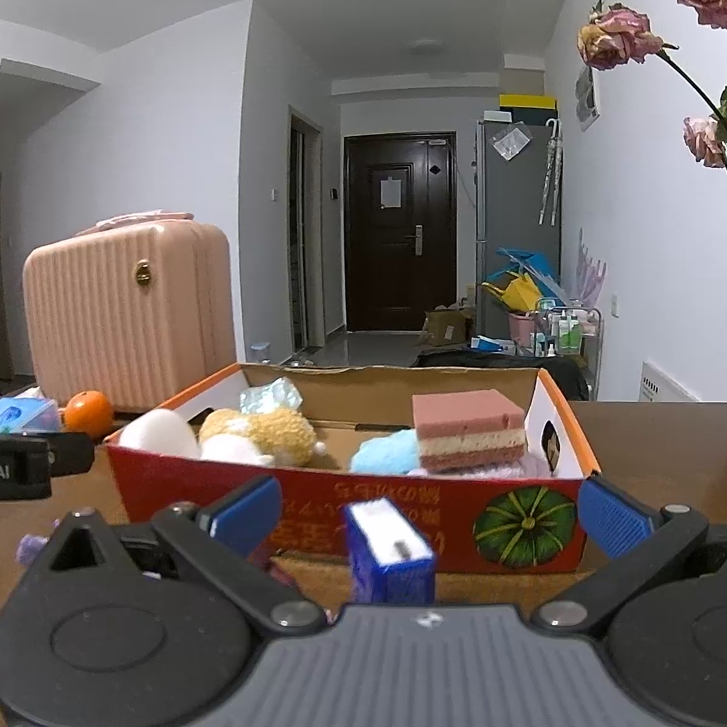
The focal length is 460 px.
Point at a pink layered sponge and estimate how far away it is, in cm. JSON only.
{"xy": [466, 428], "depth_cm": 28.8}
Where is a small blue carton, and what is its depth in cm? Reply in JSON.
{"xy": [391, 561], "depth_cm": 16.6}
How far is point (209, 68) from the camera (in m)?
2.232
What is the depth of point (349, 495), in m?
0.247
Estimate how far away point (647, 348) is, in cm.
140.4
